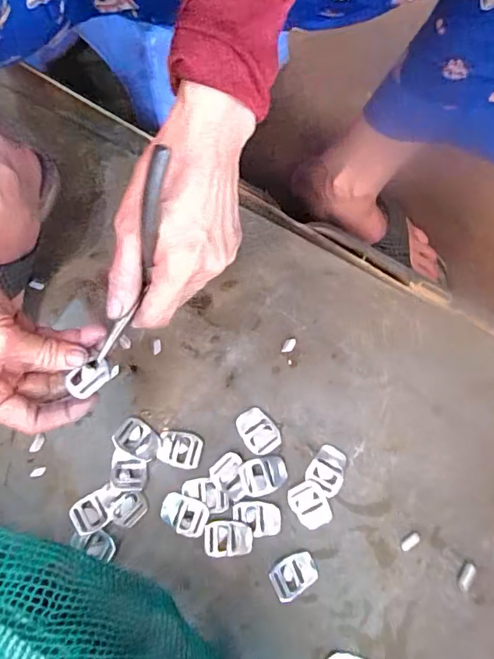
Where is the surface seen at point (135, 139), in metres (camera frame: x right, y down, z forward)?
(-0.112, -0.191, 0.492)

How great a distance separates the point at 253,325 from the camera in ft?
1.457

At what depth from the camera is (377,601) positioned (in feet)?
1.317

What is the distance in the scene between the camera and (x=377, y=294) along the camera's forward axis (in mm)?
451

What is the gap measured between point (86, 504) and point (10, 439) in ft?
0.286

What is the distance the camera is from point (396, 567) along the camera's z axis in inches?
15.98

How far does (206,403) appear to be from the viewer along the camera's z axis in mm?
428

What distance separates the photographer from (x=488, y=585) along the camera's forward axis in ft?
1.329

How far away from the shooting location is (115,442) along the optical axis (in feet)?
1.358

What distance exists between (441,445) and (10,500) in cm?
37.4

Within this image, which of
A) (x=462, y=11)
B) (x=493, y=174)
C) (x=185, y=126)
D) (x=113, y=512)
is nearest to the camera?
(x=185, y=126)

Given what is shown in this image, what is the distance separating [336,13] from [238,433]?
0.350m

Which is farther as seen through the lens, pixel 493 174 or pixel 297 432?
pixel 493 174

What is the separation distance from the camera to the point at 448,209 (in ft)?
2.065

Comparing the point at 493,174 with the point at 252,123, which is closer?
the point at 252,123

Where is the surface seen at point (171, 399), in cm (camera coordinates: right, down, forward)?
(-6.5, 6.1, 42.6)

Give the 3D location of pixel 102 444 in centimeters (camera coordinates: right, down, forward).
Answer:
(-12.3, 9.8, 41.7)

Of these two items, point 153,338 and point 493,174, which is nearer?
point 153,338

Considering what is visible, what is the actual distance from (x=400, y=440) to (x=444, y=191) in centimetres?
36.6

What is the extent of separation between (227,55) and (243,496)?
321 mm

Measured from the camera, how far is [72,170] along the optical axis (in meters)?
0.482

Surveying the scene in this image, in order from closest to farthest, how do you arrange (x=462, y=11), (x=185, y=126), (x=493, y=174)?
(x=185, y=126)
(x=462, y=11)
(x=493, y=174)

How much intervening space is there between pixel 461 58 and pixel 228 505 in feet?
1.280
